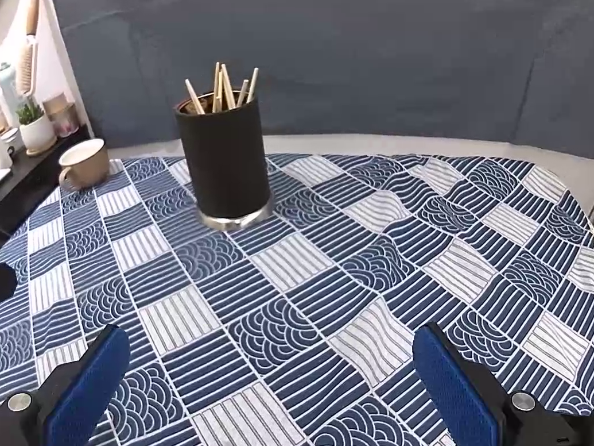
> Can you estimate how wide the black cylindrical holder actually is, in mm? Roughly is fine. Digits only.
101
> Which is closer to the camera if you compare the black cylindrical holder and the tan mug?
black cylindrical holder
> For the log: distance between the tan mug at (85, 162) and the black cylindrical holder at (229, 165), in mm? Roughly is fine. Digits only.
334
